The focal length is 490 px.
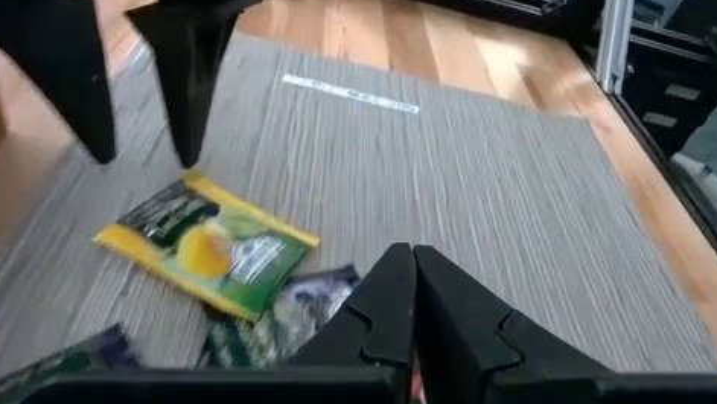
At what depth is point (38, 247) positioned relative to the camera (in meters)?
0.21

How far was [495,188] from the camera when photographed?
1.068ft

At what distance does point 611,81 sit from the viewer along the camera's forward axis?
0.49m

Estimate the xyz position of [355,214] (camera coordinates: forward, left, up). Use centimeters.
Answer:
(27.5, 0.1, -0.7)

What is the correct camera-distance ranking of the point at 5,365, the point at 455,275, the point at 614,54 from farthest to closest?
the point at 614,54 → the point at 5,365 → the point at 455,275

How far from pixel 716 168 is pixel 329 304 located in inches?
109.98

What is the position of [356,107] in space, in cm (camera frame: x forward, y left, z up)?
(35.0, 0.1, 6.7)

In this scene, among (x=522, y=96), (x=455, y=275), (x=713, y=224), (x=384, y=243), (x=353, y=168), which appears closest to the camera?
(x=455, y=275)

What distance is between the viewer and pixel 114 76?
0.31m

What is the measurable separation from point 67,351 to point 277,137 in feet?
0.53

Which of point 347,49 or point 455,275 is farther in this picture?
point 347,49

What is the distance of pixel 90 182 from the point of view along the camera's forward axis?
245mm

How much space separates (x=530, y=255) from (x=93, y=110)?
0.24 m

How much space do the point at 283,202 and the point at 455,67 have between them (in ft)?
0.81

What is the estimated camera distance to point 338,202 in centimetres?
27.9

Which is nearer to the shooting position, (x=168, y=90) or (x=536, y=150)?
(x=168, y=90)

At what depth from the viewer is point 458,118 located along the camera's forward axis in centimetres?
37.6

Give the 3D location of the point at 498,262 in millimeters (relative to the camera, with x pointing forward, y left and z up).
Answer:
(277, -79, -34)

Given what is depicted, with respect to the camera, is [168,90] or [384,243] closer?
[168,90]

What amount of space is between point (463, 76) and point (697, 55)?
1.220 ft

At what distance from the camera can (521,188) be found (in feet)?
1.09

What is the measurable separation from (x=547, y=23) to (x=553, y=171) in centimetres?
27.5

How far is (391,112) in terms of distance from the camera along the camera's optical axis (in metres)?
0.36
